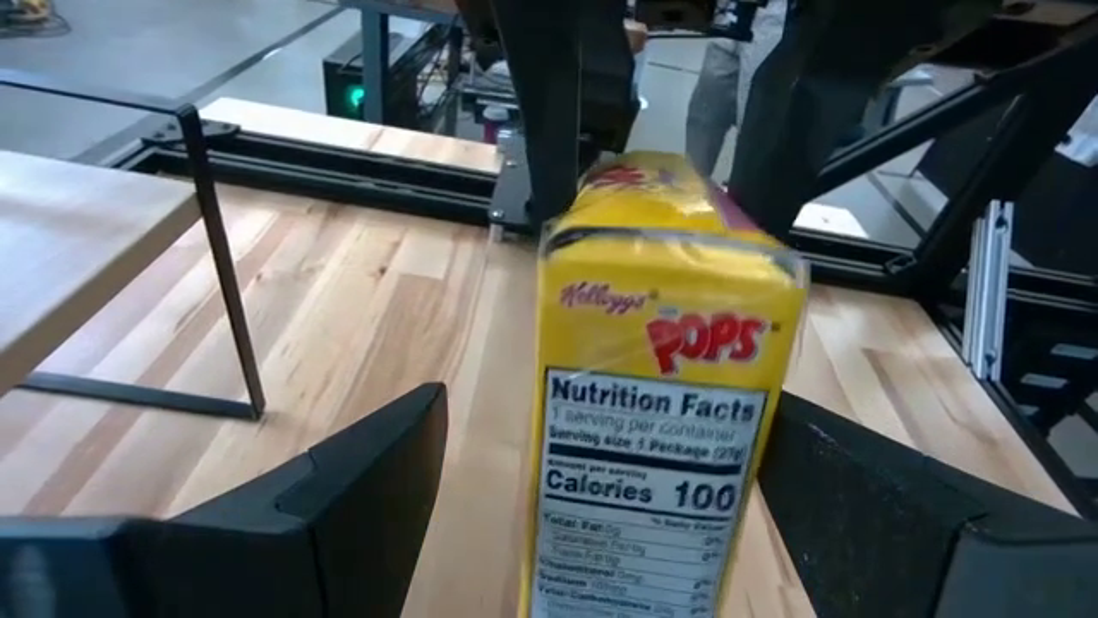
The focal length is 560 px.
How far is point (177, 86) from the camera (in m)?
2.695
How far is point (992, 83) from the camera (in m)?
0.418
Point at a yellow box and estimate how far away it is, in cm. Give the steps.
Location: (673, 290)
Edge pixels: (537, 382), (777, 395)
Apparent size = √((777 − 537)² + (395 − 382)²) = 240 px
Physical size ≈ 3.8 cm
Depth = focal length × physical size / apparent size = 560 × 3.8 / 240 = 8.9 cm
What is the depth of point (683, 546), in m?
0.096
